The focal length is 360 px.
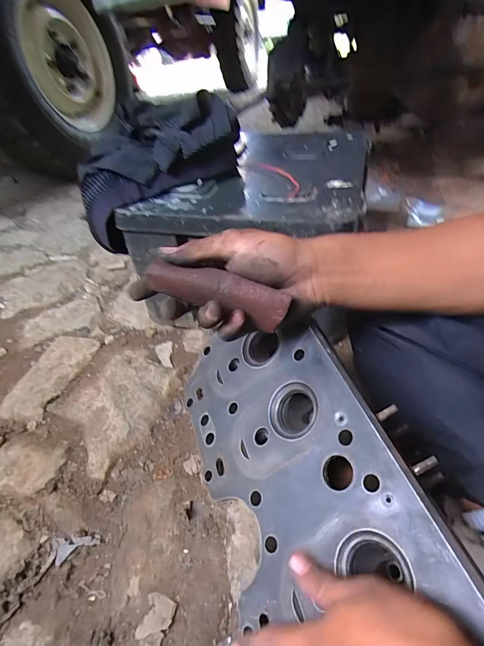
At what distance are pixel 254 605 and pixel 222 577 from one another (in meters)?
0.085

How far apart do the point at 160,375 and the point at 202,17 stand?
171.8 centimetres

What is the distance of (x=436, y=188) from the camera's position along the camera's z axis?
107.6 cm

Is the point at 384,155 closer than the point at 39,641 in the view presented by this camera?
No

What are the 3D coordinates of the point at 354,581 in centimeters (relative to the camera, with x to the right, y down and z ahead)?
(6.8, 15.7, 22.2)

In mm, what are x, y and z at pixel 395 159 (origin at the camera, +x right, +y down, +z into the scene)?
(500, -529, 1183)

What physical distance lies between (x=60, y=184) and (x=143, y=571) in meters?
1.362

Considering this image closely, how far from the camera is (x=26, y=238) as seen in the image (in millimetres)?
1062

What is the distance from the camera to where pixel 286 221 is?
18.70 inches

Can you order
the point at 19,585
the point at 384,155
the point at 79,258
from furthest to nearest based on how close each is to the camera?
the point at 384,155 > the point at 79,258 > the point at 19,585

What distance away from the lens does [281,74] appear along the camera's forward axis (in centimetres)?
98.9

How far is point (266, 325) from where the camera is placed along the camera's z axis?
1.034 ft

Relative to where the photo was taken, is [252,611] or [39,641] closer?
[252,611]

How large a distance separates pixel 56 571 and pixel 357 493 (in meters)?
0.330

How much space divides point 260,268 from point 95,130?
54.05 inches

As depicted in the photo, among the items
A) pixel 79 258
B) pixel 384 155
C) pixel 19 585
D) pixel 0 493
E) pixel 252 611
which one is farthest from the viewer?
pixel 384 155

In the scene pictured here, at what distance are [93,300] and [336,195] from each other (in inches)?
21.54

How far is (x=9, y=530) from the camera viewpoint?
1.341 ft

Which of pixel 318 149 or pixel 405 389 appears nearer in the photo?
pixel 405 389

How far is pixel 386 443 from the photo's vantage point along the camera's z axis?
26.3cm

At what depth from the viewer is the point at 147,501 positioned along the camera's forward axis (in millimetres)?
420

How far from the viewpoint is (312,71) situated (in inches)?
36.80

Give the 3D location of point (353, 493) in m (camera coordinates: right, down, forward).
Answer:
(0.080, 0.123, 0.263)
